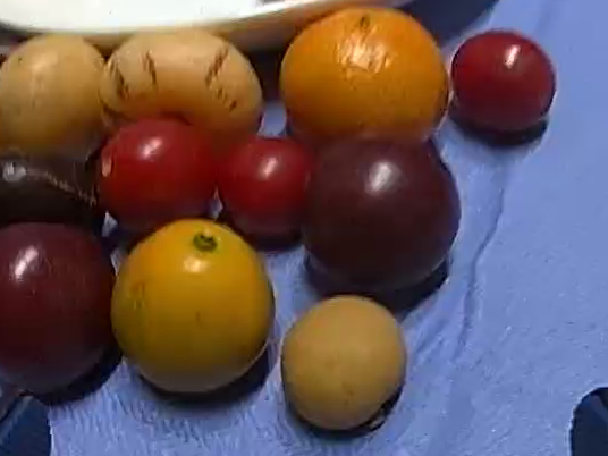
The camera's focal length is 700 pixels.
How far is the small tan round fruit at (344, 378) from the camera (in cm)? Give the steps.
Real span ≈ 2.9 cm
Edges: (344, 296), (344, 430)
Span in the image = 430 − 296 = 134 px
Depth = focal length × real span / span in the image = 700 × 2.9 / 134 = 15.1 cm
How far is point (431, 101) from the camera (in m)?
0.185
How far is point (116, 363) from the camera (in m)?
0.167
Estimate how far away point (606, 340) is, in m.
0.160
